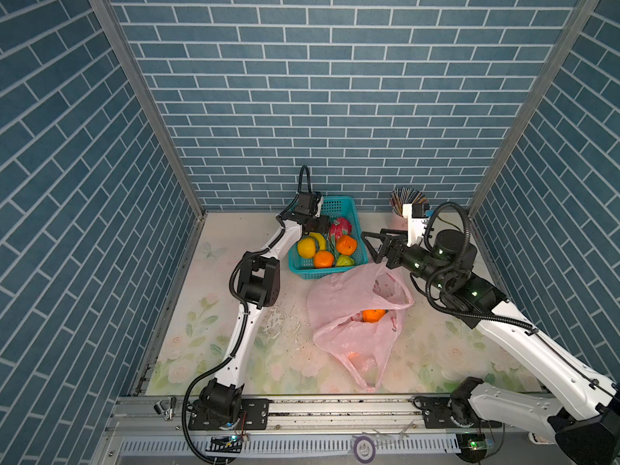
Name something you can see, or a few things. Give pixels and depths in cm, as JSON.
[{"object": "aluminium base rail", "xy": [365, 422], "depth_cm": 74.7}]
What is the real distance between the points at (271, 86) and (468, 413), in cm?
102.5
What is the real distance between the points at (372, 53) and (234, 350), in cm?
86.5
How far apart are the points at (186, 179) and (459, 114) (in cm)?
101.3
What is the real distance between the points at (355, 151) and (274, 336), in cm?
69.4
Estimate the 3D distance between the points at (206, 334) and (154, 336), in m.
0.20
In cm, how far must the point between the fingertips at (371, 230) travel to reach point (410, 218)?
10.8
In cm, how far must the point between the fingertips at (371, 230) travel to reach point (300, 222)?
25.1
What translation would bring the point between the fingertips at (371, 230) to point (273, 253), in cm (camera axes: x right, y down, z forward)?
-24.2, 5.8, 4.7
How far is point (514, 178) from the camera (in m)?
1.00
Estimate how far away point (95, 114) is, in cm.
70.0
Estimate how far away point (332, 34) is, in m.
0.77
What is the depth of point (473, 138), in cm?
101.0
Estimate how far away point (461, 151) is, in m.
1.05
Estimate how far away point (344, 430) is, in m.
0.74
